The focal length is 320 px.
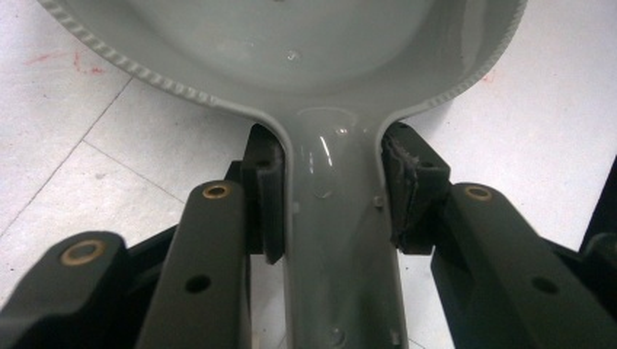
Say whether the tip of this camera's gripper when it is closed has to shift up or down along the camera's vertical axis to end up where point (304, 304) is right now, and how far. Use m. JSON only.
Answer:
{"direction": "down", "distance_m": 0.038}

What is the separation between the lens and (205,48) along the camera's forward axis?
4.23 inches

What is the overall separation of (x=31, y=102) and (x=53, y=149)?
0.016 meters

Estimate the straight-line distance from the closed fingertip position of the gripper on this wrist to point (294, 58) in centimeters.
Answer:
4.1

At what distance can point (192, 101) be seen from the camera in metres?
0.083

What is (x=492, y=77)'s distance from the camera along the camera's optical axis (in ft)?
0.476

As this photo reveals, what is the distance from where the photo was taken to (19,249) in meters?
0.094

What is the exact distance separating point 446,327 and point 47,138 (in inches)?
6.22

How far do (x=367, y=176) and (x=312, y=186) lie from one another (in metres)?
0.016

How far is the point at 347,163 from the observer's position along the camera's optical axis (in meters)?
0.093

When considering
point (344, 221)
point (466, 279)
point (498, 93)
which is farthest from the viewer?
point (498, 93)

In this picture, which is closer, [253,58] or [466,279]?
[466,279]

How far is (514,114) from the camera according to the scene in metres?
0.146

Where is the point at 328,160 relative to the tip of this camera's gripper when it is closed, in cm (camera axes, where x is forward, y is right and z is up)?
(-1.5, 0.1, -0.1)

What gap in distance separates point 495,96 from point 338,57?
7.8 centimetres

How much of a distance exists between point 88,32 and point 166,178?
0.047 m

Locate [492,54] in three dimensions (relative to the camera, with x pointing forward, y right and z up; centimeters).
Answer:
(10.5, 6.2, 4.0)

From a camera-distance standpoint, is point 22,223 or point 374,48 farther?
point 374,48

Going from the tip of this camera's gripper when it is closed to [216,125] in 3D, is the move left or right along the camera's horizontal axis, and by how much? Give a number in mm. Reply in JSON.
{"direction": "left", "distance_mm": 38}

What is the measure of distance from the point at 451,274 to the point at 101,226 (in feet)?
0.340

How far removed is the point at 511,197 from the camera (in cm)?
14.1

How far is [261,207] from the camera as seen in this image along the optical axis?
0.263ft

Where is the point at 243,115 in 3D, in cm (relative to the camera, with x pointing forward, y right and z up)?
(8.9, -1.8, 1.7)

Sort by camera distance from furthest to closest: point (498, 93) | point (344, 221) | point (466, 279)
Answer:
point (498, 93), point (344, 221), point (466, 279)

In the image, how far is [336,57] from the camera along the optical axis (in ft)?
0.400

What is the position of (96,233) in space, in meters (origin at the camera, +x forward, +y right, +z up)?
(0.062, -0.042, -0.012)

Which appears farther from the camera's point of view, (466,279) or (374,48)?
(374,48)
